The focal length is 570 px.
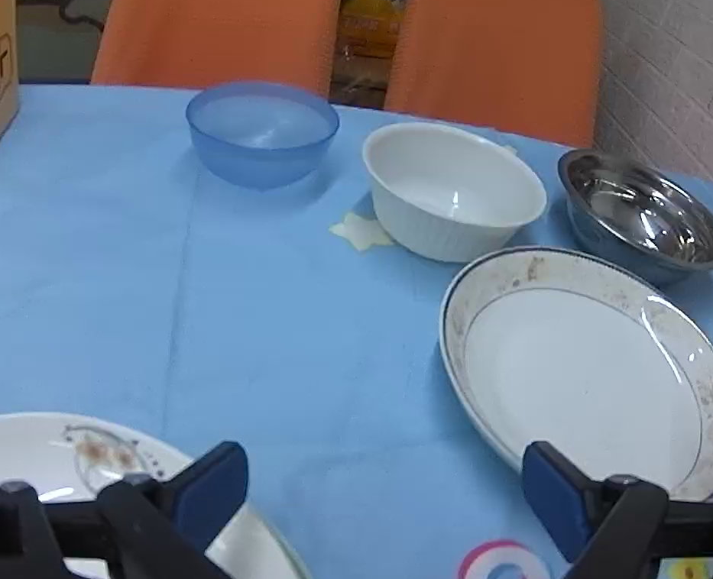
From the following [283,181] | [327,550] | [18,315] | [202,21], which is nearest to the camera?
[327,550]

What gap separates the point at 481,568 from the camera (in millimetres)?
202

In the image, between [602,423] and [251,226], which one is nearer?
[602,423]

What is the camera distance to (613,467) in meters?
0.247

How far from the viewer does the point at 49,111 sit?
0.395 metres

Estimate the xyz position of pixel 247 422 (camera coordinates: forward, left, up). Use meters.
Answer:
(0.235, 0.047, -0.056)

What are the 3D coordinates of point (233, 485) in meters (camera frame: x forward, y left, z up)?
(0.128, 0.030, -0.046)

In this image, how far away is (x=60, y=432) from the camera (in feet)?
0.579

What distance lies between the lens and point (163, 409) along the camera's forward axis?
230mm

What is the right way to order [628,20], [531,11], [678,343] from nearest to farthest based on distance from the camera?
[678,343], [531,11], [628,20]

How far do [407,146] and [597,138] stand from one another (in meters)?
0.932

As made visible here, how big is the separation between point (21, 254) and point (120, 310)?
0.078m

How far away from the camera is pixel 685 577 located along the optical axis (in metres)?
0.204

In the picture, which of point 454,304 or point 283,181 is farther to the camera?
point 283,181

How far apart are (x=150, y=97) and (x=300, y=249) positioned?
22.1cm

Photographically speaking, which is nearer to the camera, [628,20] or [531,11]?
[531,11]

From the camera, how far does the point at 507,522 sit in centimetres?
22.0

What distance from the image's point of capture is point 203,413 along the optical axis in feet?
0.766

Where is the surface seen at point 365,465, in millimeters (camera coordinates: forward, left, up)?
(230, -3, -73)

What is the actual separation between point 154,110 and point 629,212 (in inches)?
14.95

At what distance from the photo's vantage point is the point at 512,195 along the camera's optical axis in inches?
14.05

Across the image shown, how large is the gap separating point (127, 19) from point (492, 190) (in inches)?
26.91

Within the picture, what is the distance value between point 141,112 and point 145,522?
0.395 metres
